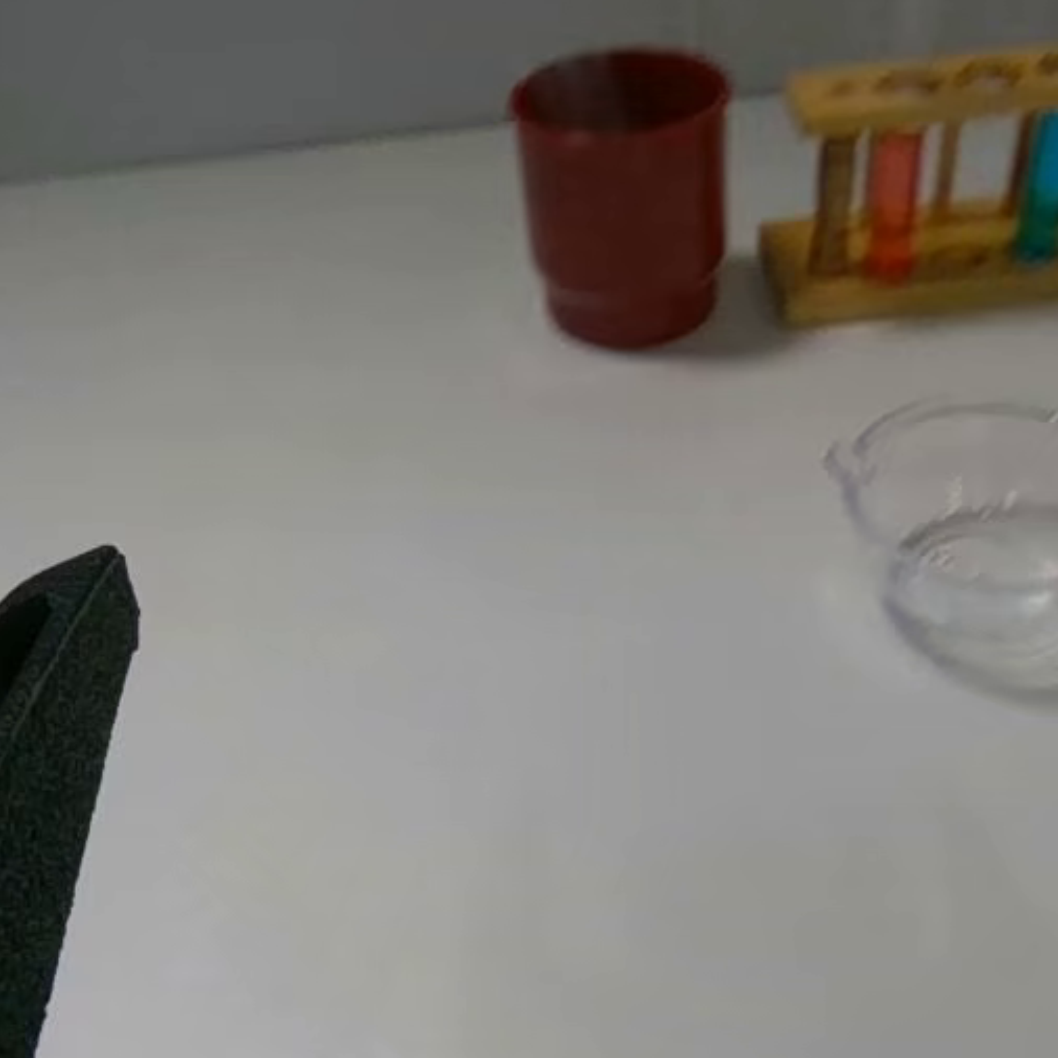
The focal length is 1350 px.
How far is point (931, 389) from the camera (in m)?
0.493
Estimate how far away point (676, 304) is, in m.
0.517
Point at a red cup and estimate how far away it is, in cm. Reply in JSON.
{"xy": [611, 176], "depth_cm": 47.3}
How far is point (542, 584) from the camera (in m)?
0.435
